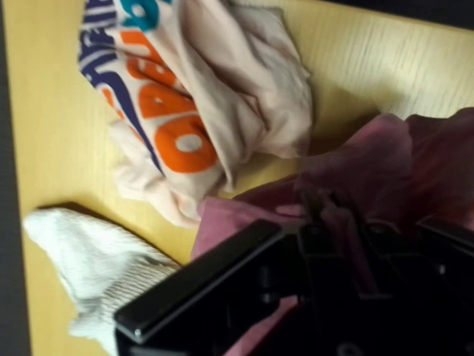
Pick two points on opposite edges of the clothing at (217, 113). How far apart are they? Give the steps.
True size ~ 16.9 cm
Endpoints: (117, 113), (311, 113)
Size in the image = 311 - 117 = 194 px
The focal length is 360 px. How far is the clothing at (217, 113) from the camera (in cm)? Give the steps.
Depth = focal length * true size / size in the image = 360 * 16.9 / 194 = 31.4 cm
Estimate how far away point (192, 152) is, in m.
0.293
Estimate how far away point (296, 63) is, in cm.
32.4
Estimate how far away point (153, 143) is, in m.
0.290
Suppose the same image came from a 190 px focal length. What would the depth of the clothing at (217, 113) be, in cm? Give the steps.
Depth = focal length * true size / size in the image = 190 * 16.9 / 194 = 16.6 cm
